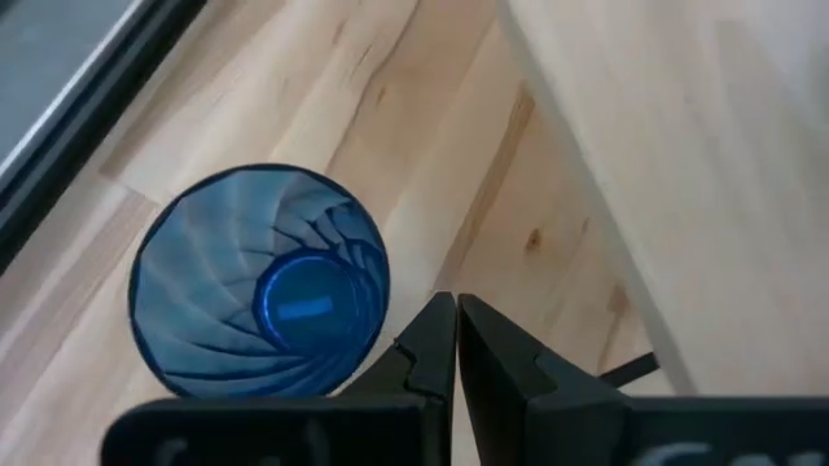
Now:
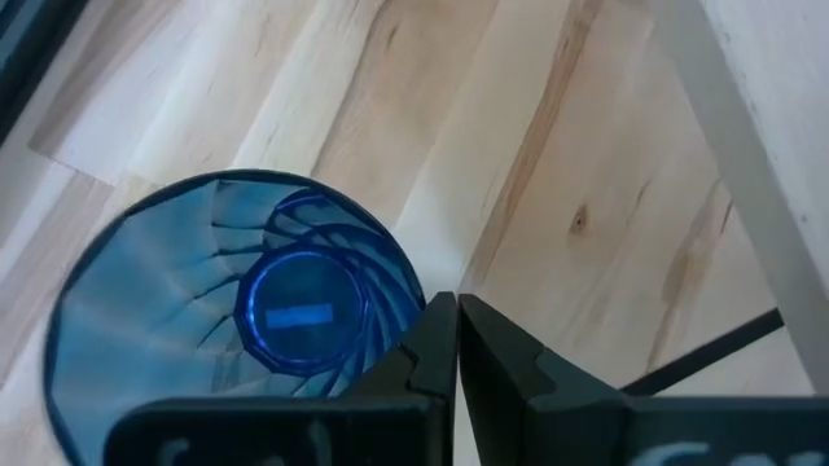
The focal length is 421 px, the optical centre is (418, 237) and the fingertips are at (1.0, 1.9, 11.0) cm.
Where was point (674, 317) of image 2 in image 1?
[619, 327]
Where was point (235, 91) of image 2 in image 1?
[257, 134]
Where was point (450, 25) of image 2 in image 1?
[427, 90]
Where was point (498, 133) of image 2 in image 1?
[464, 172]
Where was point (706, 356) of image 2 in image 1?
[641, 368]
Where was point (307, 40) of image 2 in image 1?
[315, 98]
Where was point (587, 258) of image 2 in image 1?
[542, 271]
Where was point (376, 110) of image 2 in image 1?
[366, 152]
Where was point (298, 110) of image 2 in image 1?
[304, 150]
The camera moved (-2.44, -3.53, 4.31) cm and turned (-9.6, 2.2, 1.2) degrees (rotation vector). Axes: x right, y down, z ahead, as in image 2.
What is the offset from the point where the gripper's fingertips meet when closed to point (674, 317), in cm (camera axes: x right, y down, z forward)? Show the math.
Same point in image 1: (619, 327)
Lens distortion: small
Without the rotation = (619, 327) rotated by (9.6, -2.2, -1.2) degrees = (597, 250)
Shift in x = 597 - 674 = -77 px
Pixels from centre = 597 - 418 = 179 px
Depth = (focal length * move right - pixels from centre * move ahead) / shift = (421 * (-2.44) - 179 * 4.31) / (-77) = (-1027.24 - 771.49) / (-77) = -1798.73 / (-77) = 23.4 cm
Right of the camera ≈ 14.4 cm
Down from the camera ≈ 4.5 cm
From the fingertips = (right, down, depth) - fingertips = (14.4, 4.5, 23.4) - (1.0, 1.9, 11.0) = (13.4, 2.6, 12.4) cm
Between the fingers? no
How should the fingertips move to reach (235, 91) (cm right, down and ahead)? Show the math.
Same point in image 1: (257, 134)
Lens distortion: small
Without the rotation = (257, 134) rotated by (9.6, -2.2, -1.2) degrees = (225, 57)
Shift in y = 57 - 91 = -34 px
Pixels from centre = 57 - 237 = -180 px
Depth = (focal length * move down - pixels from centre * move ahead) / shift = (421 * (-3.53) - (-180) * 4.31) / (-34) = (-1486.13 - (-775.8)) / (-34) = -710.33 / (-34) = 20.9 cm
Right of the camera = (x - centre x) * depth / focal length = (235 - 418) * 20.9 / 421 = -9.1 cm
Down from the camera = (y - centre y) * depth / focal length = (91 - 237) * 20.9 / 421 = -7.2 cm
From the fingertips = (right, down, depth) - fingertips = (-9.1, -7.2, 20.9) - (1.0, 1.9, 11.0) = (-10.1, -9.1, 9.9) cm
Between the fingers? no
